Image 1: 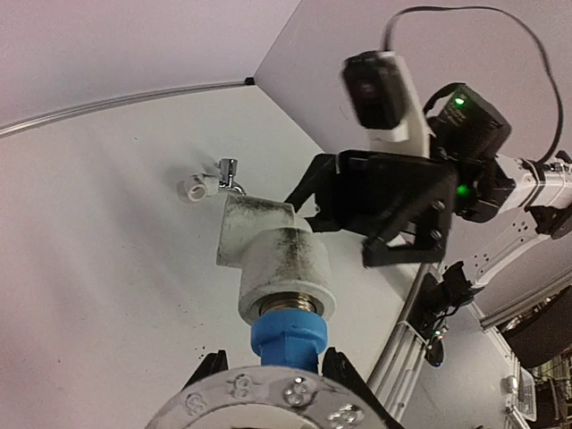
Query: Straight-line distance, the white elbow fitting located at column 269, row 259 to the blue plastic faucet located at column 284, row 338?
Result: Looks like 3.1cm.
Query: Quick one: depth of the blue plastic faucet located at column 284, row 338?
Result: 9.2cm from the camera.
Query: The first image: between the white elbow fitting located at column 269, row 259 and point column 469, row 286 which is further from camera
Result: Point column 469, row 286, I'd say.
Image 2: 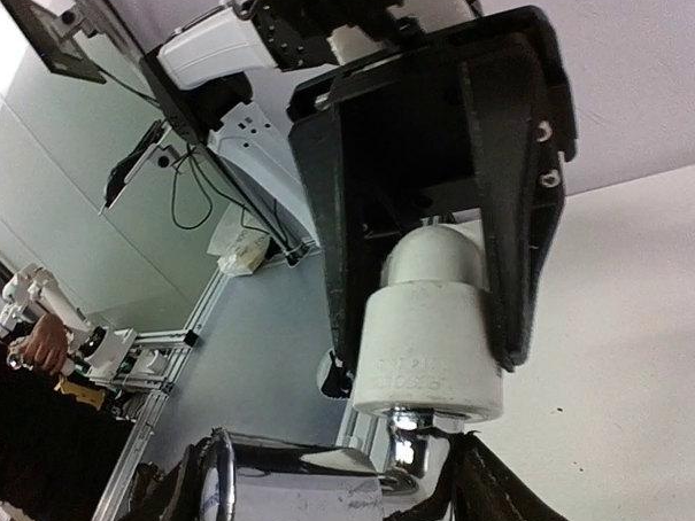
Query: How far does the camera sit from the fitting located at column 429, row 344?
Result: Somewhere near 8.1cm.
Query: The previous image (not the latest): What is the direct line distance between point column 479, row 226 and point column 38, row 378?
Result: ~92.1cm
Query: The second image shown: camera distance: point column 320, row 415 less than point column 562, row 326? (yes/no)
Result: No
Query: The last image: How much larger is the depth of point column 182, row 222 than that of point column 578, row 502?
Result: Something like 118.0cm.
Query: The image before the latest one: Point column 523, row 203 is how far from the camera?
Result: Estimated at 30.1cm.
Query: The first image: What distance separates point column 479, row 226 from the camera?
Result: Roughly 67.4cm.
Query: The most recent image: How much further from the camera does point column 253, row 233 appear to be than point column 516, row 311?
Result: Estimated 73.0cm.
